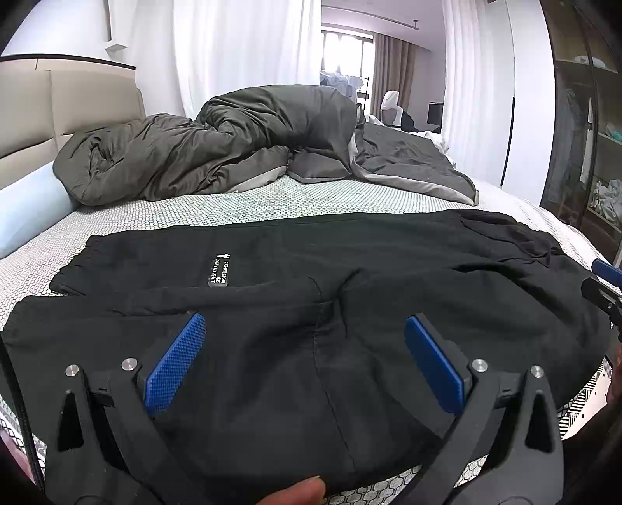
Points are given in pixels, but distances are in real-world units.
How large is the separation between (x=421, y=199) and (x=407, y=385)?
1.841 ft

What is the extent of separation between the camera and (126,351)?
0.145 meters

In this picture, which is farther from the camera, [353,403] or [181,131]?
[181,131]

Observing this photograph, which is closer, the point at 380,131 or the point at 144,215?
the point at 144,215

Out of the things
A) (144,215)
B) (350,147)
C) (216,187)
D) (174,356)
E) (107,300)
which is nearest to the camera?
(174,356)

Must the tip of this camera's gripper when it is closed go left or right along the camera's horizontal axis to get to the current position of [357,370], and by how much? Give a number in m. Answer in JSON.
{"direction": "right", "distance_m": 0.039}

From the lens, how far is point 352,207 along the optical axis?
498 mm

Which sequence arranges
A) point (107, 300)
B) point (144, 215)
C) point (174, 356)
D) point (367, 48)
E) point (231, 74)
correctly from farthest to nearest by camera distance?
point (367, 48) > point (231, 74) > point (144, 215) > point (107, 300) > point (174, 356)

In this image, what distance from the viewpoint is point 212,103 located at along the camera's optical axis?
746 mm

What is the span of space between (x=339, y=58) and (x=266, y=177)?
340.2cm

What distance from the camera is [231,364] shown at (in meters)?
0.154

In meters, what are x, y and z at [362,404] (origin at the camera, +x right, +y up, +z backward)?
(0.039, -0.106, -0.135)

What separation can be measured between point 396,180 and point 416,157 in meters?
0.290

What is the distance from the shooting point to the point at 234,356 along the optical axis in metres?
0.159

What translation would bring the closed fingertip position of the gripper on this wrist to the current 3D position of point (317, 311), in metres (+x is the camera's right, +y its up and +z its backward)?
(0.010, -0.016, -0.057)

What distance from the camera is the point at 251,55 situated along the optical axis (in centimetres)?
119.2

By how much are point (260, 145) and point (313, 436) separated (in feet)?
2.285

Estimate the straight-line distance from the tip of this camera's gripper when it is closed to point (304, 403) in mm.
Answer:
69

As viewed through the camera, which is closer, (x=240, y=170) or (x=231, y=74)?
(x=240, y=170)

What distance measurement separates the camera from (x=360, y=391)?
0.472 ft

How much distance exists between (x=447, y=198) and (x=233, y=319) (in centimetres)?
66.3

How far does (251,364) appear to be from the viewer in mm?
156

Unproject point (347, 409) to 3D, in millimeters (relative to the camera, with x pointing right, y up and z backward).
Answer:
(29, -107, -133)

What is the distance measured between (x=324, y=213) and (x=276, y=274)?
224 mm

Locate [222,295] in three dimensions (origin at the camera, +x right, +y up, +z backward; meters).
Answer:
(-0.072, -0.041, -0.202)

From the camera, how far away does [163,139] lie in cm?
48.3

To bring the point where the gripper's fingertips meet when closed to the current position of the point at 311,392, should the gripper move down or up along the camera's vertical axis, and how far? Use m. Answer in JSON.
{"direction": "down", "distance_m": 0.065}
